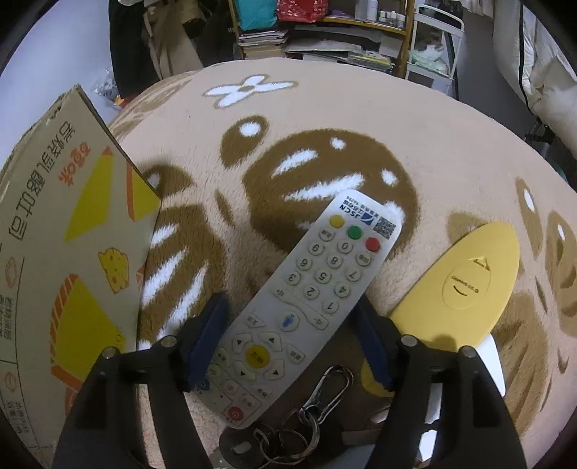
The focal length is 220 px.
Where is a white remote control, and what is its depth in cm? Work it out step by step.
Position in the image: (307, 298)
Endpoints: (266, 281), (332, 335)
Size in the image = √((332 − 266)² + (335 − 281)²) = 85 px
True size ≈ 4.4 cm
Depth = focal length × true size ÷ size in the image = 220 × 4.4 ÷ 85 = 11.4 cm
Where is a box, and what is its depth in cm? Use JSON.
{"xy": [105, 223], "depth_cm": 8.9}
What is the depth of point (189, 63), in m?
0.65
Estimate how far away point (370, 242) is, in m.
0.12
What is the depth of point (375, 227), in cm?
11.9
